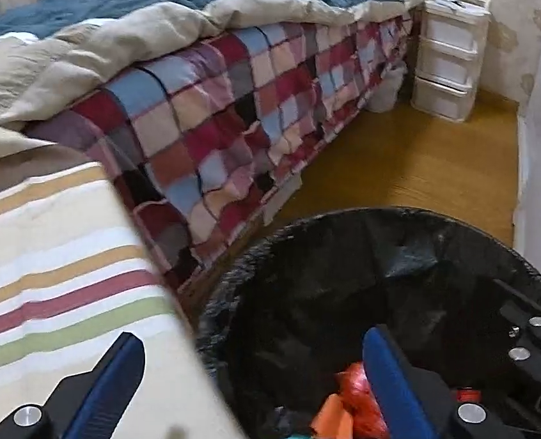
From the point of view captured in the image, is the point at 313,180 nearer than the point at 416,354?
No

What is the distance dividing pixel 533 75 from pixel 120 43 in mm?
1959

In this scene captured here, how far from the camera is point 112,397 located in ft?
0.30

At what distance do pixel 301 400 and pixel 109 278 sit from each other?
21.2cm

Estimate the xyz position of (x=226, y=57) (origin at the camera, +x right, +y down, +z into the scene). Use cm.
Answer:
(-6.7, -25.7, 58.0)

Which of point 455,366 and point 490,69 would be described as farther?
point 490,69

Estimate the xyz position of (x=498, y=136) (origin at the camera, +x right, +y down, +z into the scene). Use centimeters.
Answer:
(104.3, -38.7, 154.9)

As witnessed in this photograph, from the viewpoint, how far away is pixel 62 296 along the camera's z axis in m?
0.17

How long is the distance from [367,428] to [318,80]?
76.3cm

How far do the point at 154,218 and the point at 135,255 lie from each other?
343mm

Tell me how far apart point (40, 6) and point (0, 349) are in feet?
3.84

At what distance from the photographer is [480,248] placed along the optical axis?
300 mm

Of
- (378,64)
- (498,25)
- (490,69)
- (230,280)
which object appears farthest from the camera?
(490,69)

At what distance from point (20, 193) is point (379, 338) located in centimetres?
25.6

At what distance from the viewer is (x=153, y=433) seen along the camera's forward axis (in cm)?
12.5

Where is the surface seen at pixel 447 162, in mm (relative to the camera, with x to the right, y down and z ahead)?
(680, -222, 1385)

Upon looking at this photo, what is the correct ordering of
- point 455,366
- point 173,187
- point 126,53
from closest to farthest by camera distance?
point 455,366, point 126,53, point 173,187

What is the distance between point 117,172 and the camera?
1.475ft

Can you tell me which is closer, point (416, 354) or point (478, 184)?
point (416, 354)

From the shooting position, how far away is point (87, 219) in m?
0.22

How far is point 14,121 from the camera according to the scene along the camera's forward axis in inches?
12.95

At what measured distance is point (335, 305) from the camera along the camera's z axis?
0.33 meters

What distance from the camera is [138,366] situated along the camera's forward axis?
111mm
